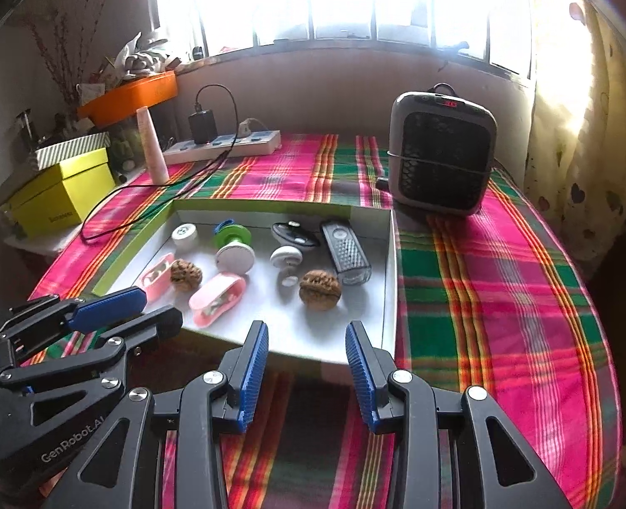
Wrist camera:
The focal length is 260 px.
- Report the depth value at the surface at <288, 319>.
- About 182 mm
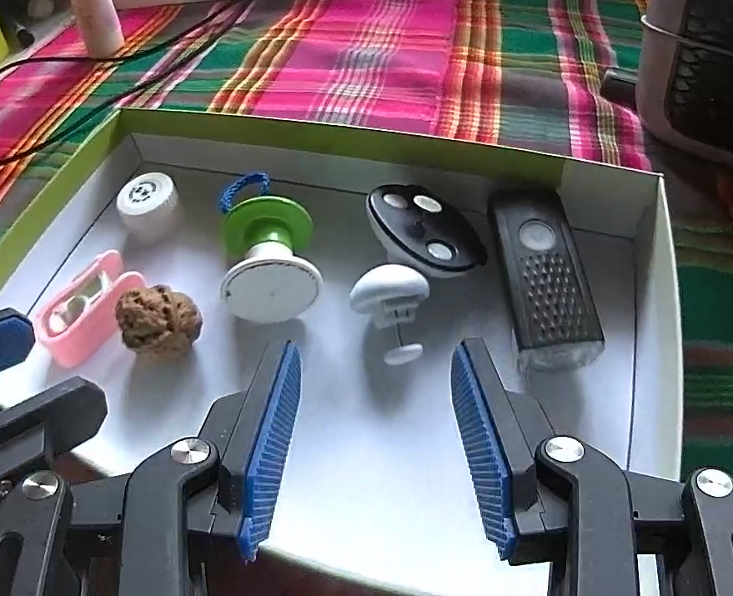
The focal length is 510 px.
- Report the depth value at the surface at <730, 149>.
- About 187 mm
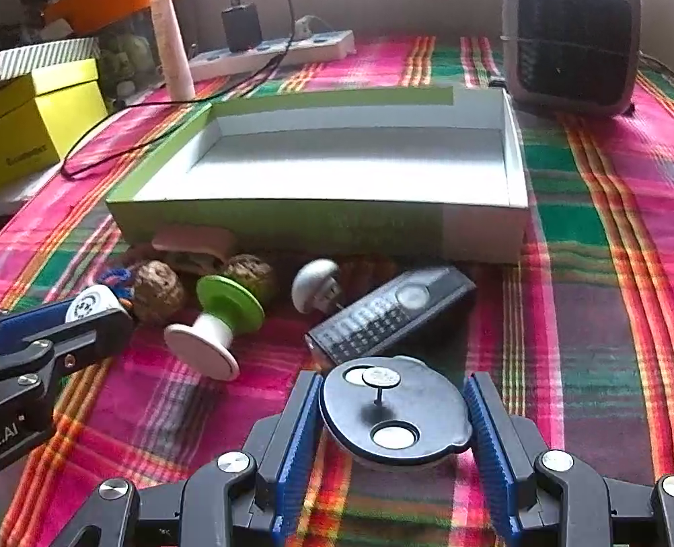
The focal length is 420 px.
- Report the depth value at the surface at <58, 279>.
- About 249 mm
